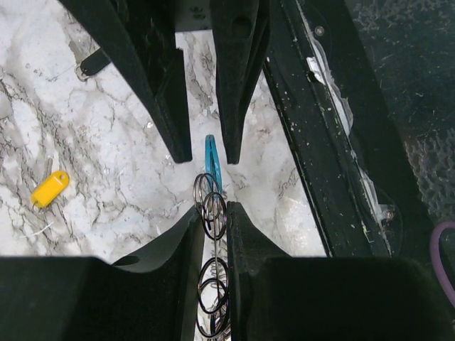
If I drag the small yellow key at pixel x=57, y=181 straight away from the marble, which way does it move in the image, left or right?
left

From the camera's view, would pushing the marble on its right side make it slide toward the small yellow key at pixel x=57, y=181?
yes

